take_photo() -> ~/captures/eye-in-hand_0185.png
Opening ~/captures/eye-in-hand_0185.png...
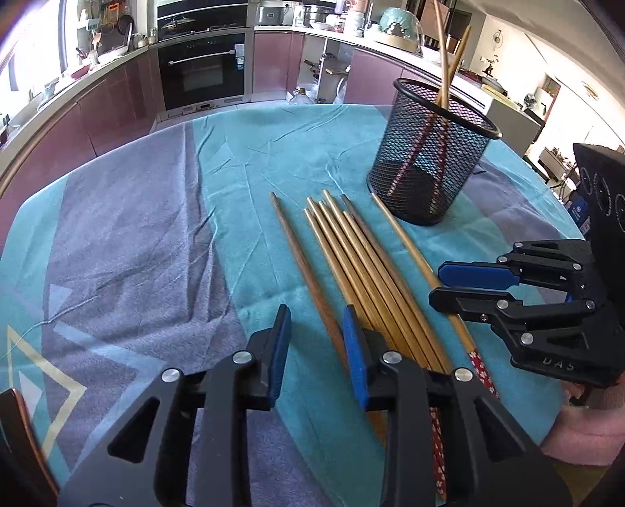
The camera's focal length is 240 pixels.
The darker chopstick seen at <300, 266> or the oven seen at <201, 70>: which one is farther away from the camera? The oven
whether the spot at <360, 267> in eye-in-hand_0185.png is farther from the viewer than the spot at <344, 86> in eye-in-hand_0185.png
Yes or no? No
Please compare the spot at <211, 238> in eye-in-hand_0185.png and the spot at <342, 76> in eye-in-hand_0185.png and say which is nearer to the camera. The spot at <211, 238> in eye-in-hand_0185.png
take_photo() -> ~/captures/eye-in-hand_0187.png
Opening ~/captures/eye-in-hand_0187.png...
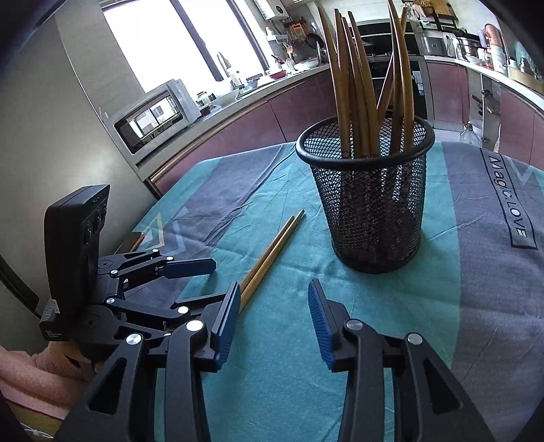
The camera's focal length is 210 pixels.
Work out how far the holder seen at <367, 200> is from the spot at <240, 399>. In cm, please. Roughly 15.5 centimetres
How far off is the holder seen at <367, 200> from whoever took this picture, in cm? Roughly 10.3 centimetres
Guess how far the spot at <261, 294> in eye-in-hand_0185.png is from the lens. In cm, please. Roughly 12.0 centimetres
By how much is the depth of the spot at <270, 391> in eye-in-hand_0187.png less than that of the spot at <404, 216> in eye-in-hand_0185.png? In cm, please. 4.8 centimetres
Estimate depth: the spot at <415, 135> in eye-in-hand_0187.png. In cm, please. Roughly 10.1 centimetres
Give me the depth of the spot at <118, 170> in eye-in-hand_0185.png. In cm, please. Roughly 15.1 centimetres
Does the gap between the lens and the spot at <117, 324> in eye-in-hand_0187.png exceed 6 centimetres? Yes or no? Yes
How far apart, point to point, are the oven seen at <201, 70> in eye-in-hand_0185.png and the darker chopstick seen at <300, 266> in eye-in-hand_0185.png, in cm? Roughly 219.4 centimetres
